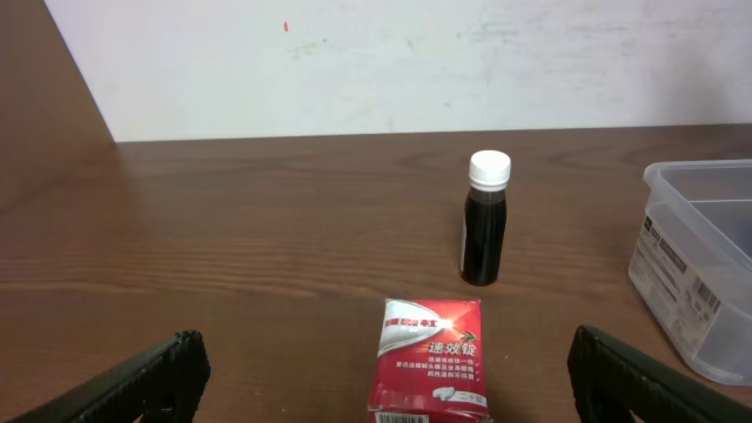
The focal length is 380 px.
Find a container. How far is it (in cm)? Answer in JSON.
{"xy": [690, 266], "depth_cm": 23.3}
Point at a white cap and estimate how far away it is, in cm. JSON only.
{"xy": [489, 162], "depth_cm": 27.4}
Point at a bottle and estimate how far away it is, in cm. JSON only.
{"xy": [484, 227], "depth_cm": 29.8}
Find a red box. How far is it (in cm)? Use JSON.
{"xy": [429, 381], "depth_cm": 19.7}
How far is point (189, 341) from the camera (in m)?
0.088
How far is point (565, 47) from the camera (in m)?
0.507
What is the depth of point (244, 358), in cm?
28.5
